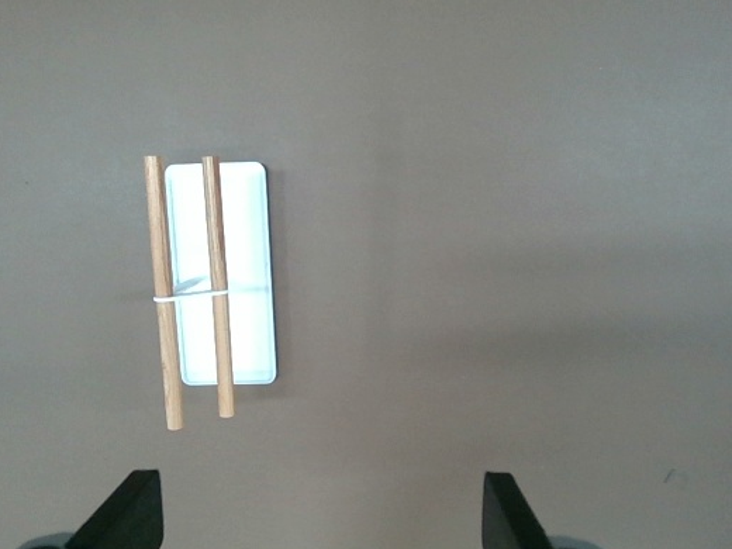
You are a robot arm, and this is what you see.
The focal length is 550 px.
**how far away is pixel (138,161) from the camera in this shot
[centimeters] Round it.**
The z-distance from the camera to pixel (138,161) is 58 cm.

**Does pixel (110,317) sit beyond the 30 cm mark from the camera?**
Yes.

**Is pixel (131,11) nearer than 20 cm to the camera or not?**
No.

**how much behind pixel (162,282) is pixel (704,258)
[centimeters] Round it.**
The depth gap between pixel (162,282) and the farther pixel (704,258) is 13 cm.

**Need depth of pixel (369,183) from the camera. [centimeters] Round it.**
The distance from the camera to pixel (369,183) is 58 cm.

